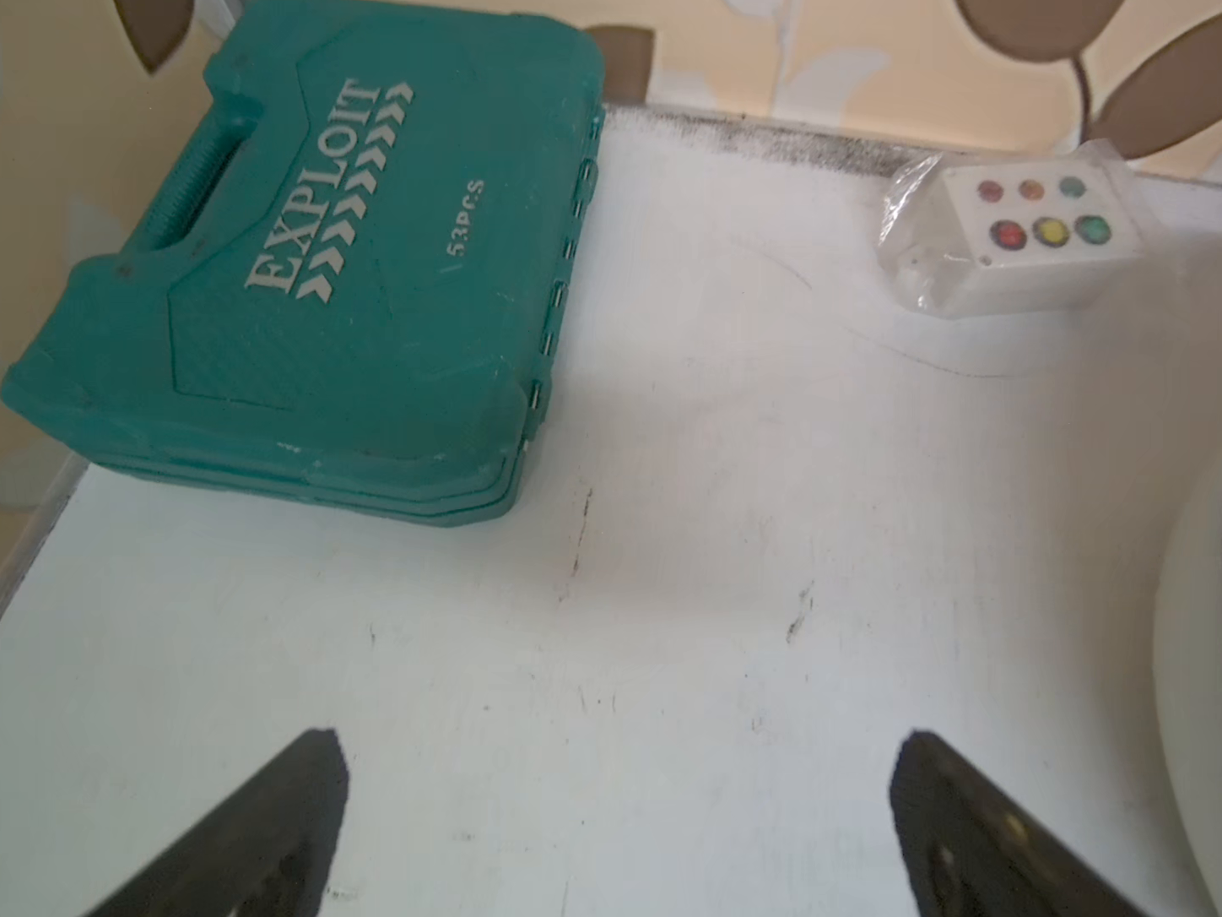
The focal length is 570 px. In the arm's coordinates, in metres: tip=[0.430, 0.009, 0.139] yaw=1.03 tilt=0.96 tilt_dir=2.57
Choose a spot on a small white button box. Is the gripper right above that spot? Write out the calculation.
Small white button box: at (1023, 233)
Going straight down, the gripper lands at: (607, 759)
Offset right in the picture ≈ 0.193 m
Offset up in the picture ≈ 0.202 m
Picture right, in the arm's axes = (cos(yaw), sin(yaw)) = (cos(1.03), sin(1.03)) = (0.515, 0.857)
Picture up, in the arm's axes = (-sin(yaw), cos(yaw)) = (-0.857, 0.515)
Move = offset right × picture right + offset up × picture up = 0.193 × (0.515, 0.857) + 0.202 × (-0.857, 0.515) = (-0.074, 0.269) m
New position = tip + move = (0.430, 0.009) + (-0.074, 0.269) = (0.356, 0.278) m
Distance to move = √((-0.074)² + 0.269²) = 0.279 m
Lined up (within 0.02 m)? 0.279 ≥ 0.02, so no
